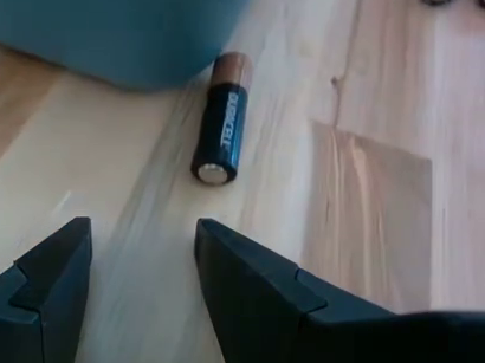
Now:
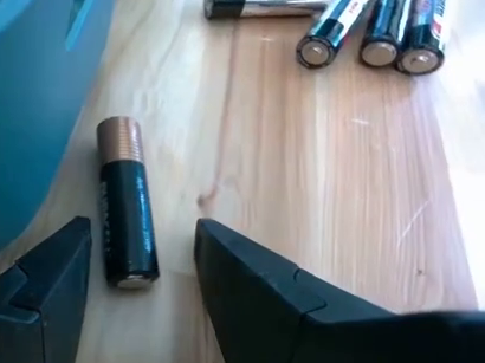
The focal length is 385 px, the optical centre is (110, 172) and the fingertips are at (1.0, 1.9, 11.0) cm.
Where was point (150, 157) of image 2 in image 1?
[293, 47]
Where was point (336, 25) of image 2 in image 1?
out of view
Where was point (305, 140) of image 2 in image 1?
[425, 59]
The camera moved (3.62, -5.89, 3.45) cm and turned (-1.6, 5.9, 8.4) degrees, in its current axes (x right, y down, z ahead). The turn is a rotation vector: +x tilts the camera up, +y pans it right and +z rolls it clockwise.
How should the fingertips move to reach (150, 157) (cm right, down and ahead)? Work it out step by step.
In image 1: (293, 47)
Lens distortion: small
With the camera's turn undone = (293, 47) rotated by (1.6, -5.9, -8.4) degrees = (228, 18)
Shift in y = 18 - 157 = -139 px
Pixels from centre = 18 - 172 = -154 px
Depth = (focal length * move down - pixels from centre * move ahead) / shift = (385 * (-5.89) - (-154) * 3.45) / (-139) = (-2267.65 - (-531.3)) / (-139) = -1736.35 / (-139) = 12.5 cm
Right of the camera = (x - centre x) * depth / focal length = (150 - 110) * 12.5 / 385 = 1.3 cm
Down from the camera = (y - centre y) * depth / focal length = (157 - 172) * 12.5 / 385 = -0.5 cm
From the fingertips = (right, down, depth) - fingertips = (1.3, -0.5, 12.5) - (1.0, 1.9, 11.0) = (0.3, -2.4, 1.5) cm
Would closing now pinch that exact spot? no
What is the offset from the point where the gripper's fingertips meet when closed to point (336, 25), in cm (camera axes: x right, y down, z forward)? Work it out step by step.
In image 1: out of view, so can't triangulate
Depth by eye ≈ 14.2 cm
Right of the camera = (x - centre x) * depth / focal length = (336 - 110) * 14.2 / 385 = 8.3 cm
Down from the camera = (y - centre y) * depth / focal length = (25 - 172) * 14.2 / 385 = -5.4 cm
From the fingertips = (right, down, depth) - fingertips = (8.3, -5.4, 14.2) - (1.0, 1.9, 11.0) = (7.3, -7.3, 3.2) cm
Would closing now pinch that exact spot? no
